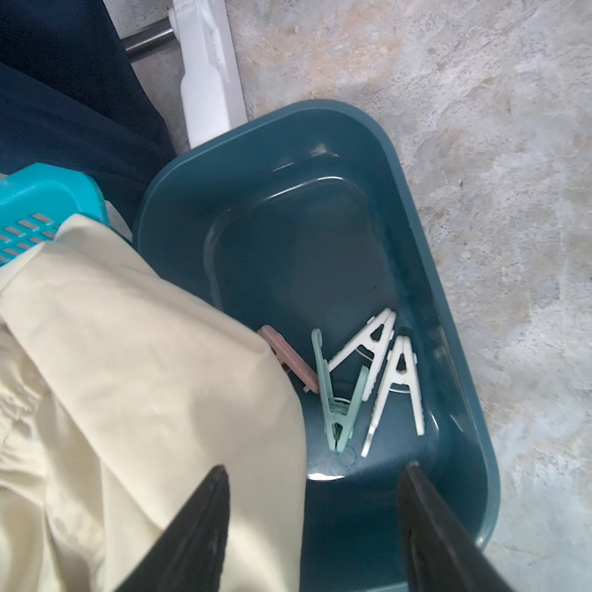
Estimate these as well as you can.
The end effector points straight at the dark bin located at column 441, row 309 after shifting six centimetres to the right and one centimetre up.
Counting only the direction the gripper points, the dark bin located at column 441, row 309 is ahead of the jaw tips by eight centimetres.
